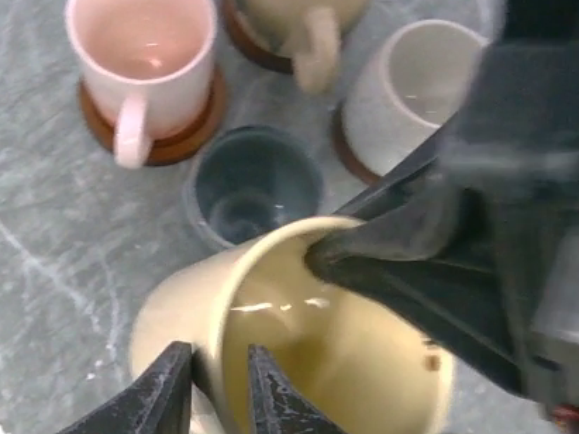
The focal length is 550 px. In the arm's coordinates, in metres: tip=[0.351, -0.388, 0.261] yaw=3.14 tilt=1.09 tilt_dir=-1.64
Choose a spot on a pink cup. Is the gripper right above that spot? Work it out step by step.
Pink cup: at (140, 14)
Going straight down, the gripper lands at: (211, 391)
Offset right in the image ≈ -0.054 m
Offset up in the image ≈ 0.248 m
Image right, in the arm's axes = (cos(yaw), sin(yaw)) = (cos(3.14), sin(3.14)) = (-1.000, 0.002)
Image up, in the arm's axes = (-sin(yaw), cos(yaw)) = (-0.002, -1.000)
Move = offset right * image right + offset up * image up = -0.054 * (-1.000, 0.002) + 0.248 * (-0.002, -1.000) = (0.054, -0.248) m
Target = tip + move = (0.351, -0.388) + (0.054, -0.248) = (0.405, -0.636) m
Distance to move = sqrt(0.054^2 + (-0.248)^2) = 0.254 m
Lined up (within 0.02 m)? 0.254 >= 0.02, so no
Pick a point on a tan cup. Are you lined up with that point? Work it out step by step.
Tan cup: at (365, 367)
Going straight down, the gripper lands at: (211, 391)
Offset right in the image ≈ 0.047 m
Offset up in the image ≈ 0.002 m
Image right, in the arm's axes = (cos(yaw), sin(yaw)) = (cos(3.14), sin(3.14)) = (-1.000, 0.002)
Image up, in the arm's axes = (-sin(yaw), cos(yaw)) = (-0.002, -1.000)
Move = offset right * image right + offset up * image up = 0.047 * (-1.000, 0.002) + 0.002 * (-0.002, -1.000) = (-0.047, -0.002) m
Target = tip + move = (0.351, -0.388) + (-0.047, -0.002) = (0.304, -0.390) m
Distance to move = sqrt((-0.047)^2 + (-0.002)^2) = 0.047 m
Lined up (within 0.02 m)? 0.047 >= 0.02, so no
